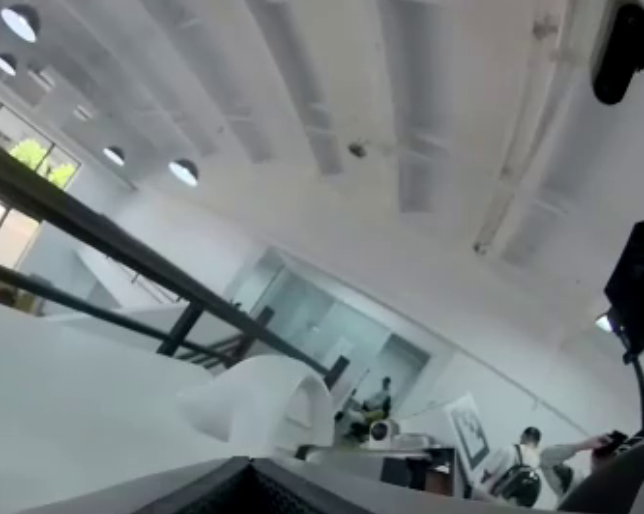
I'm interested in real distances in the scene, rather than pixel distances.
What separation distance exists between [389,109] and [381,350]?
14.688ft

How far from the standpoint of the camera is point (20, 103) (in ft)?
12.739

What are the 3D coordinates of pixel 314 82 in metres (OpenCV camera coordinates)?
(-0.015, -2.429, 3.952)

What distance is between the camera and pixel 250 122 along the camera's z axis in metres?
5.266

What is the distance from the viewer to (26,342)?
13.61 inches

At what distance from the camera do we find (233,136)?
549.4cm

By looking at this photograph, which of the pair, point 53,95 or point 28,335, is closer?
point 28,335

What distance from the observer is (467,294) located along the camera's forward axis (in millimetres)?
4170

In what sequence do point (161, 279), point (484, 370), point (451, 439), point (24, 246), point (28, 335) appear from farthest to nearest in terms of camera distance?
point (24, 246) → point (484, 370) → point (161, 279) → point (28, 335) → point (451, 439)

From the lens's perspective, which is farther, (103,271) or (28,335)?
(103,271)

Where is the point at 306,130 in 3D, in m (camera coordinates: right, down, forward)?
(-0.184, -1.985, 4.583)

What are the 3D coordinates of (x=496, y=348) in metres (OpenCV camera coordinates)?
(2.407, 1.130, 3.752)

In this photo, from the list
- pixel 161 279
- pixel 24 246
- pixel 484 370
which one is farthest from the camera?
pixel 24 246

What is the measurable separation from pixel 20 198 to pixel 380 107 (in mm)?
3607

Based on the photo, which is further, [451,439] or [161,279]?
[161,279]

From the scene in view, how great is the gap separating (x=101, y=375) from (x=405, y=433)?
602 mm

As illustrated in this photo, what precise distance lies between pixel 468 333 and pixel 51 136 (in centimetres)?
900.5

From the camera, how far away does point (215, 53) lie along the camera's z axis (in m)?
3.972

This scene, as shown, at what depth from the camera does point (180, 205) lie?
6289 millimetres

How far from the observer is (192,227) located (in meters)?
5.976

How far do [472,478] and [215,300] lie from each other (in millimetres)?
1164

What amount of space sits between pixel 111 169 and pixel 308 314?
6.149m

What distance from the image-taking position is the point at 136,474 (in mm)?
293
